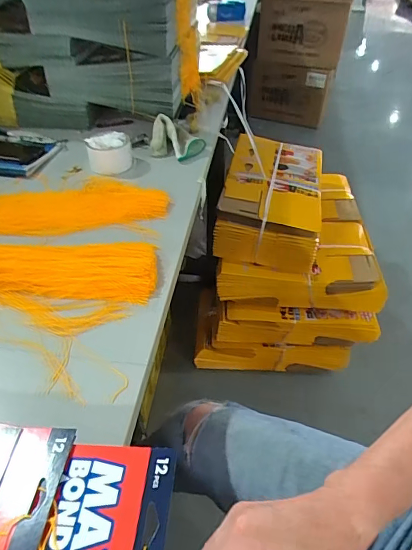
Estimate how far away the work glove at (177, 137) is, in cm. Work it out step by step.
Edges: (153, 121), (203, 149)
Actual size ~ 11.7 cm
Size in pixels = sqrt((203 - 153)**2 + (149 - 121)**2) = 57 px
Focal length ~ 410 px
Distance from the camera = focal length * actual size / size in pixels = 410 * 11.7 / 57 = 84.2 cm
